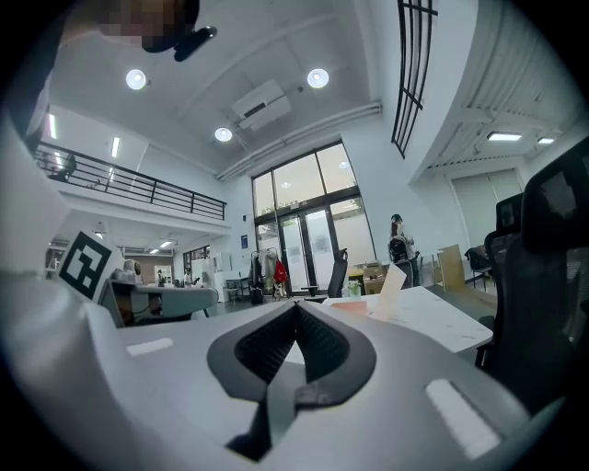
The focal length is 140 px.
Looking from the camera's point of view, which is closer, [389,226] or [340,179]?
[389,226]

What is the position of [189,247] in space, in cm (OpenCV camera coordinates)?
(-504.6, 70.9, 549.7)

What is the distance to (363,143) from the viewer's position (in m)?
3.11

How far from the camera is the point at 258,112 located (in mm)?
2929

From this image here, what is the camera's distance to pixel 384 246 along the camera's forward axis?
2768 mm

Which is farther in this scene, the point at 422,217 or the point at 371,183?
the point at 371,183

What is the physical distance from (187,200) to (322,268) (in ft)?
14.98

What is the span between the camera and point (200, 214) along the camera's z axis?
3.82m

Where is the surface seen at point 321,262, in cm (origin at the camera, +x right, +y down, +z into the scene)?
(65.3, 79.7, 360.6)

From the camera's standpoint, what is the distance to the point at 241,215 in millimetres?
4566

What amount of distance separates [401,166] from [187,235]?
280.92 inches

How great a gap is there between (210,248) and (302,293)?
413.9 cm

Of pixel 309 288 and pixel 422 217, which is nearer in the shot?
pixel 309 288

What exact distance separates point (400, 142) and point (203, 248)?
7.60m

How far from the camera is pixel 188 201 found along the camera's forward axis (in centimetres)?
363.9

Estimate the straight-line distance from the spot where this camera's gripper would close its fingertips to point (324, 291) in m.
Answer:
3.75

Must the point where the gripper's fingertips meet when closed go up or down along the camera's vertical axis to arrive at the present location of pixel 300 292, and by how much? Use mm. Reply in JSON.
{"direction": "down", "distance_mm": 1639}

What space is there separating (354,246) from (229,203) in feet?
14.99

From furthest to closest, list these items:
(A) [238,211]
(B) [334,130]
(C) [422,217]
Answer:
(A) [238,211] → (B) [334,130] → (C) [422,217]

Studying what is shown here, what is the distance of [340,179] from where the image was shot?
3.56 m

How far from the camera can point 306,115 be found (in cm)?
351.1

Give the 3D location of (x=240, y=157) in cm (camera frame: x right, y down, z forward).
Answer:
(-206.9, -275.4, 451.0)

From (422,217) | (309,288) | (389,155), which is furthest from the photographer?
(389,155)

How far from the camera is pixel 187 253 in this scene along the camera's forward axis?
17.938 ft

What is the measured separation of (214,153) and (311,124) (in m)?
3.65

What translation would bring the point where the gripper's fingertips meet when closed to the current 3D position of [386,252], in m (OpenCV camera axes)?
(1.964, 0.383, 2.624)

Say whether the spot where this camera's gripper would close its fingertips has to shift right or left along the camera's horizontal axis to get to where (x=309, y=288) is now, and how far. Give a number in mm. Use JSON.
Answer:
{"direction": "right", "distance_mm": 183}
